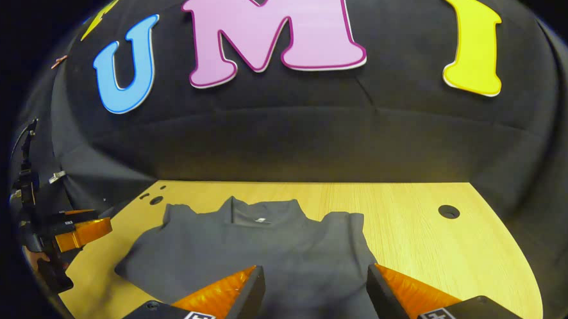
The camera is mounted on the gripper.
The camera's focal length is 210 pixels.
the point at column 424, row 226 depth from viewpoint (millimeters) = 305
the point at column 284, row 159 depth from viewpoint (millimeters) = 498
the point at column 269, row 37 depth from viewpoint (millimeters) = 316
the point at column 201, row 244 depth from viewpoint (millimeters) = 369
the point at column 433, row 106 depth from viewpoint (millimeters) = 321
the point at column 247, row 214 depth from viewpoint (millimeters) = 442
